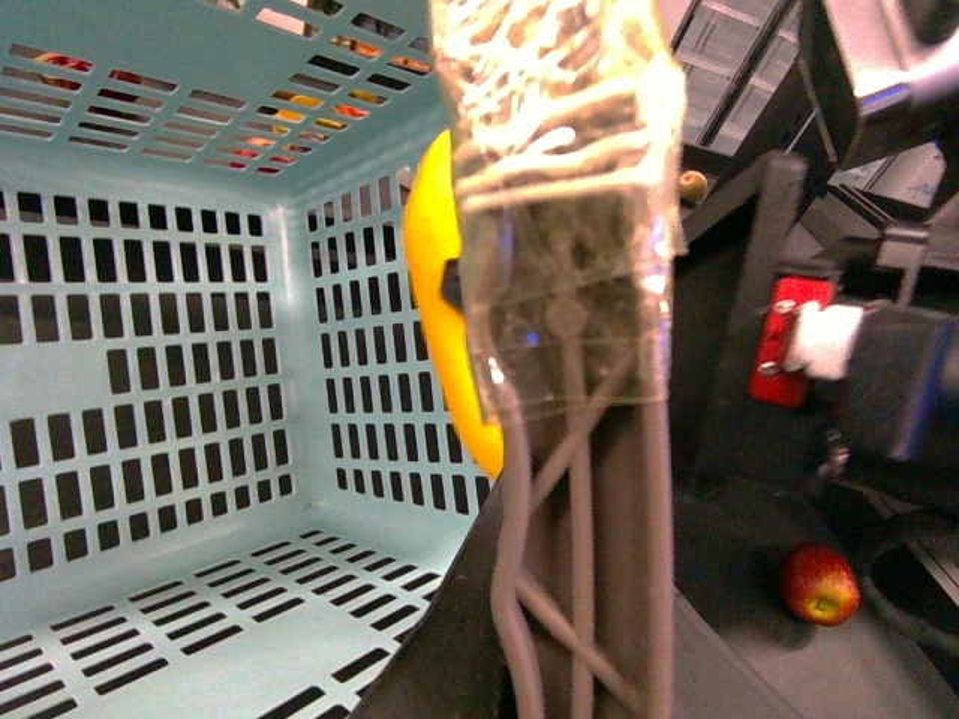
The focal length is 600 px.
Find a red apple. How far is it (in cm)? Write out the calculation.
Position in the image: (817, 580)
Endpoints: (821, 545), (821, 625)
Size in pixels = 625 - 545 = 80 px
Physical size ≈ 8.3 cm
Distance = focal length · physical size / size in pixels = 600 · 8.3 / 80 = 62.2 cm
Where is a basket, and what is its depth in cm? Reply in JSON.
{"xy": [241, 487], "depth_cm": 33.8}
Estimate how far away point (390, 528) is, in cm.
32.4
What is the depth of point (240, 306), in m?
0.338
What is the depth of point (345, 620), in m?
0.249
